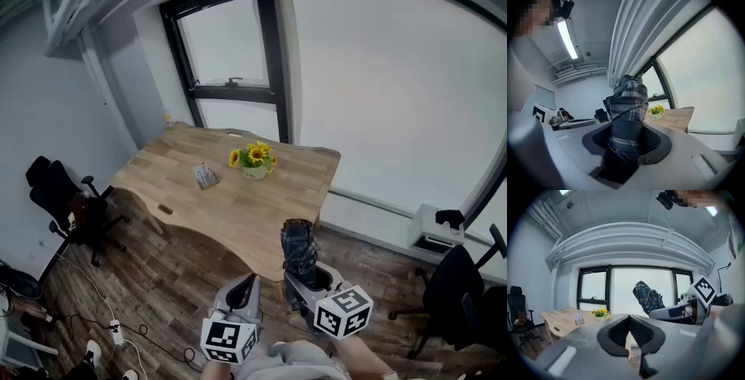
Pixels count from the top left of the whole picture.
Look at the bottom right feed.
### Is pixel [660, 267] or is the umbrella located at [648, 296] the farther one from the camera?
A: the umbrella located at [648, 296]
B: pixel [660, 267]
B

### How far does the camera sit from pixel [624, 235]?
A: 43.6 inches
B: 66.5 inches
C: 18.8 inches
D: 28.6 inches
D

### What's the distance from my viewpoint to pixel [622, 286]?
A: 109.4 inches
B: 509.3 inches
C: 50.7 inches
D: 236.0 inches
C

### Is pixel [676, 313] or is pixel [646, 254] the farther one from the camera?
A: pixel [676, 313]
B: pixel [646, 254]
B

### depth of pixel [628, 262]
A: 46.0 inches
B: 89.1 inches
A

### What distance separates pixel [641, 238] from the camera?
A: 109.3 inches
B: 46.2 inches
C: 71.0 inches
D: 30.0 inches
D

